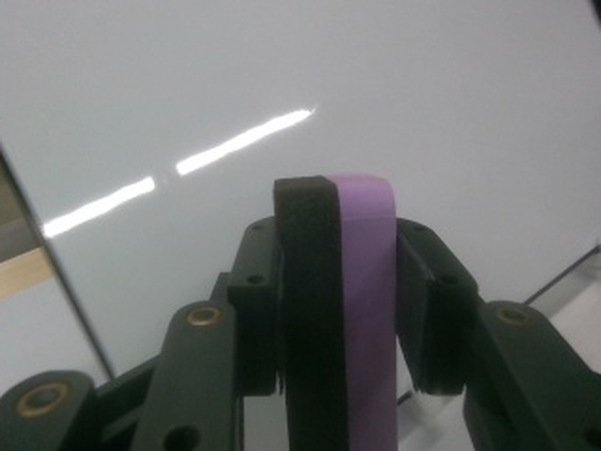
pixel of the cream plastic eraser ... not in the image
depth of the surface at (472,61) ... 25.6 centimeters
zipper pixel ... no zipper in view
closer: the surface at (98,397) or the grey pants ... can't see any grey pants
